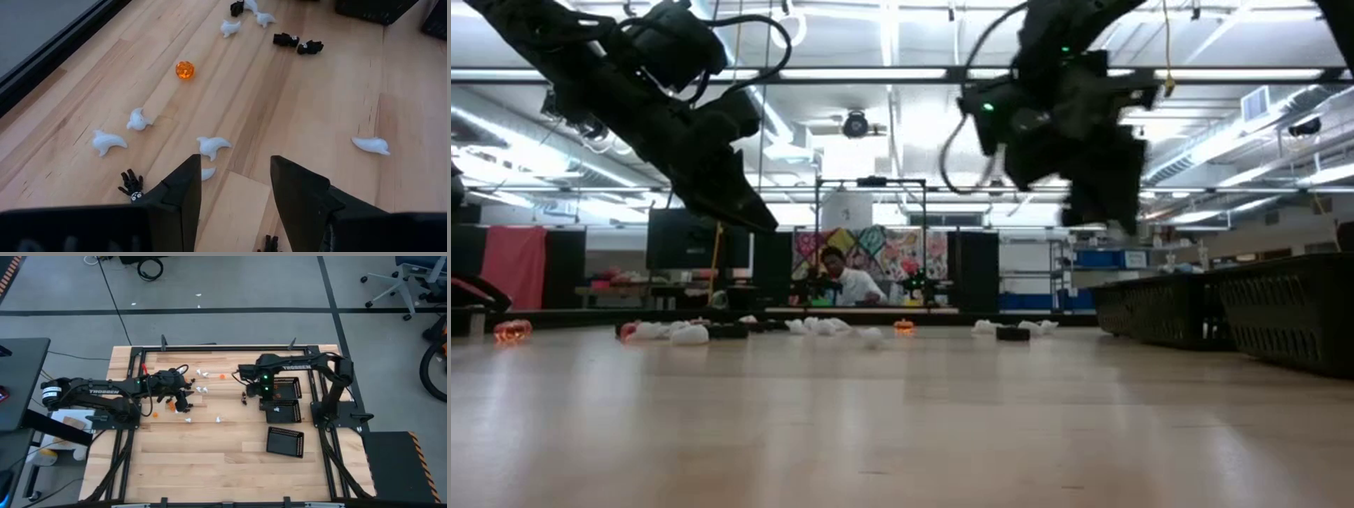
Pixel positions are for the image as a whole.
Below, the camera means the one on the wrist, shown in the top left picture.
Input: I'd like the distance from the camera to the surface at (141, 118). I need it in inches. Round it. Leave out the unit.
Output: 9
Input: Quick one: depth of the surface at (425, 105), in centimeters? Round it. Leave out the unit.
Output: 27
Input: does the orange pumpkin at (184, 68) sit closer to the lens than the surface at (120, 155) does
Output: Nope
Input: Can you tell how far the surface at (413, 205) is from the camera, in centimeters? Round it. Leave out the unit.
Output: 21
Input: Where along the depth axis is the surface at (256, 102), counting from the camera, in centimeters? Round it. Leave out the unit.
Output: 26
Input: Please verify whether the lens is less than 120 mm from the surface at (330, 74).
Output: Nope
